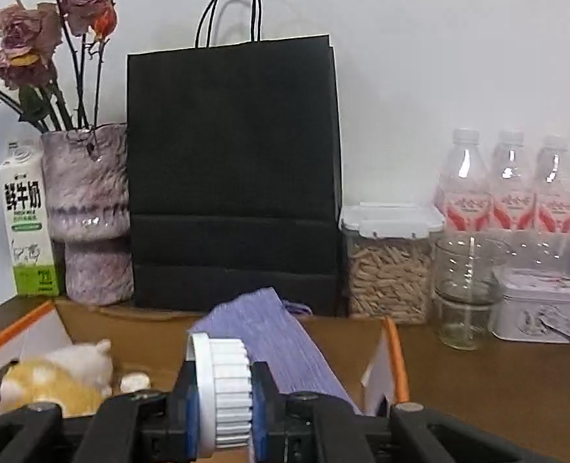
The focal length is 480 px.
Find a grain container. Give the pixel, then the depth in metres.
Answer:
(390, 264), 0.537 metres

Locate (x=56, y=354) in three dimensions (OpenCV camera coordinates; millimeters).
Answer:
(-196, 106, 375)

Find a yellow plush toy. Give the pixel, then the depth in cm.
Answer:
[58,378], 33.4 cm

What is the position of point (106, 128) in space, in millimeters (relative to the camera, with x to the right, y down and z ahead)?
(-222, -134, 575)

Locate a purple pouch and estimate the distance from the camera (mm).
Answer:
(279, 342), 373 mm

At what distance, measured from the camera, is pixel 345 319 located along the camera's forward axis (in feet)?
1.339

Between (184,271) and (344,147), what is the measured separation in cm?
26.1

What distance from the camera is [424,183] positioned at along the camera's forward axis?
2.027 ft

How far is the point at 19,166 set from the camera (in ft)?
2.011

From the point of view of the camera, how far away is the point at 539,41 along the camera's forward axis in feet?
1.772

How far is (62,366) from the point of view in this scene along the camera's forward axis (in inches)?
14.25

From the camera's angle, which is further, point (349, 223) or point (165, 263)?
point (165, 263)

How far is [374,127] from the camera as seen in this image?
612 millimetres

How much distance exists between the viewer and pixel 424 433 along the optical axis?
0.265ft

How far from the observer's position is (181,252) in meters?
0.577

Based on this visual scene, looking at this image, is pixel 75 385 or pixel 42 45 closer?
pixel 75 385

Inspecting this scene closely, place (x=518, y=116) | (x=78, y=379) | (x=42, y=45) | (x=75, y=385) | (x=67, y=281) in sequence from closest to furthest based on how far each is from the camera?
(x=75, y=385)
(x=78, y=379)
(x=42, y=45)
(x=518, y=116)
(x=67, y=281)

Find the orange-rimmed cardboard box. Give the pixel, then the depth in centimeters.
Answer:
(19,329), 38.7 centimeters

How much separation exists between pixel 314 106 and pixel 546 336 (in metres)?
0.368

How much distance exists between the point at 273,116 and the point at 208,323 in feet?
0.820

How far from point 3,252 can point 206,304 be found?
0.459 metres

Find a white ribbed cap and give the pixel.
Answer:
(222, 394)

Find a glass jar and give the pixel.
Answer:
(465, 303)
